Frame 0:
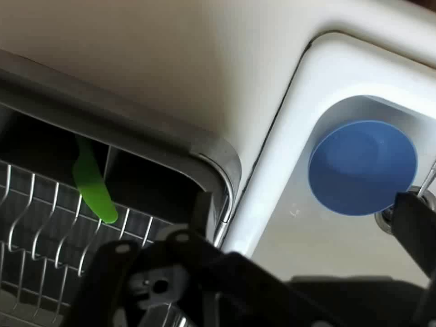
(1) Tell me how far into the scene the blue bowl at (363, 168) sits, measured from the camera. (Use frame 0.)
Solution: Approx. 0.591 metres.
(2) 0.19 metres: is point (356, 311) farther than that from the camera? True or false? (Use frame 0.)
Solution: False.
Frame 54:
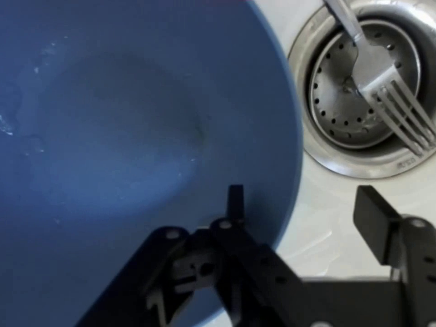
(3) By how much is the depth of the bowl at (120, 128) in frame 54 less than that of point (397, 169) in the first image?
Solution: 0.347 metres.
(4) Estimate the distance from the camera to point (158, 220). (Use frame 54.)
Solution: Approx. 0.207 metres.
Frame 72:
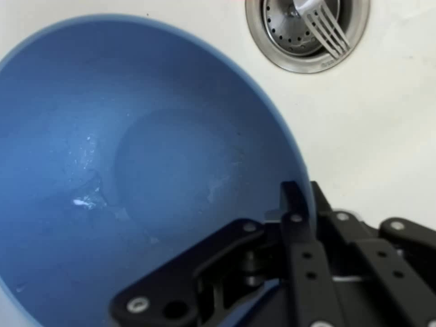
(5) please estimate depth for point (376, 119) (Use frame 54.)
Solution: Approx. 0.202 metres.
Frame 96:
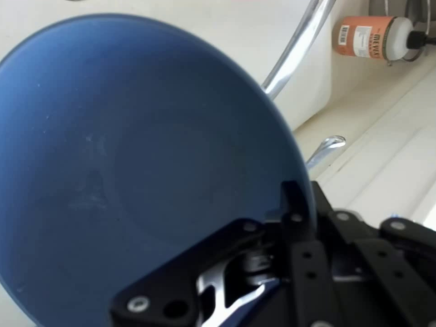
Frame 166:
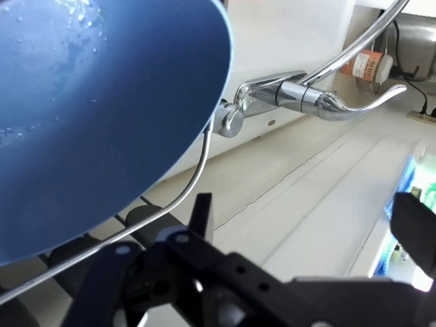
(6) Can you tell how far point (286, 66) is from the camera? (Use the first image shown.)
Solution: Approx. 0.369 metres.
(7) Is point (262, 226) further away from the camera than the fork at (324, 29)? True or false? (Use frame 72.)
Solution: False.
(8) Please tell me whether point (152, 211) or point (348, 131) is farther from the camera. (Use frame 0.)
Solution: Point (348, 131).
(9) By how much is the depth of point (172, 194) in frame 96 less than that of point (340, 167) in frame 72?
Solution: 0.111 metres.
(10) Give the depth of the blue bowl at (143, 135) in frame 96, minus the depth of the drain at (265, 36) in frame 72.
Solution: -0.091 metres.
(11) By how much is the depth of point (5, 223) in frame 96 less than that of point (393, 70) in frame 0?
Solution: 0.146 metres.
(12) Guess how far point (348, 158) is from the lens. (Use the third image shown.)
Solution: Approx. 0.325 metres.
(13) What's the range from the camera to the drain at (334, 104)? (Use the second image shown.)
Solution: Approx. 0.203 metres.
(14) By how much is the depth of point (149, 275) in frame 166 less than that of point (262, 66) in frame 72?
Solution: 0.191 metres.
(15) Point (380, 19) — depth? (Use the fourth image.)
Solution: Approx. 0.536 metres.
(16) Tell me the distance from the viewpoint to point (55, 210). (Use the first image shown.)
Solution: Approx. 0.453 metres.
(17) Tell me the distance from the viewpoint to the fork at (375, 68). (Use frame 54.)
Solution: Approx. 0.191 metres.
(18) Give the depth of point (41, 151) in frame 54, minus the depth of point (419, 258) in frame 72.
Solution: 0.100 metres.
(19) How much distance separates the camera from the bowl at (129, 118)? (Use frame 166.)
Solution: Approx. 0.242 metres.
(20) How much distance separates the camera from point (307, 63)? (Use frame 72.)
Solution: Approx. 0.305 metres.
